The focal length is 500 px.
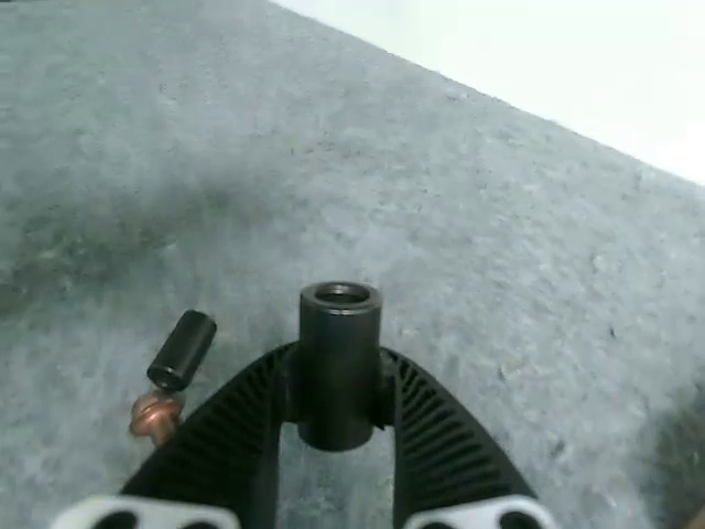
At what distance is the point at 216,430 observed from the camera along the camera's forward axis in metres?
0.092

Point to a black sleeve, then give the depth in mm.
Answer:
[339,357], 108 mm

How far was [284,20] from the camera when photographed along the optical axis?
0.557 meters

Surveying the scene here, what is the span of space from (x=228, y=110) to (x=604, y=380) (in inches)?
12.86

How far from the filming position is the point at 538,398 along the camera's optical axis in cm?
23.6

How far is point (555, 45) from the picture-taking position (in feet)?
1.381

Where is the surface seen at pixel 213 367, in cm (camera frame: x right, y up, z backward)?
(-7.0, -4.7, -22.8)

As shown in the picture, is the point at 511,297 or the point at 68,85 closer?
the point at 511,297

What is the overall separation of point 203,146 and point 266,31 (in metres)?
0.234

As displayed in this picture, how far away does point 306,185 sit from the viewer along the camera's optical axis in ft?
1.099

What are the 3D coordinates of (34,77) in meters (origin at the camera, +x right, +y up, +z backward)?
(-0.269, 0.152, -0.403)

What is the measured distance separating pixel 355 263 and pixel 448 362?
80mm

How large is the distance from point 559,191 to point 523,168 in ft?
0.112

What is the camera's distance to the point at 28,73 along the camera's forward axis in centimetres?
40.6

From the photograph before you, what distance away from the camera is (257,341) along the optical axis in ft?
0.791

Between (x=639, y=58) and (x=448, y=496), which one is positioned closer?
(x=448, y=496)

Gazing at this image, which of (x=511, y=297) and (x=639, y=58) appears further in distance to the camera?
(x=639, y=58)

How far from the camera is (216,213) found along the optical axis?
30.5 cm
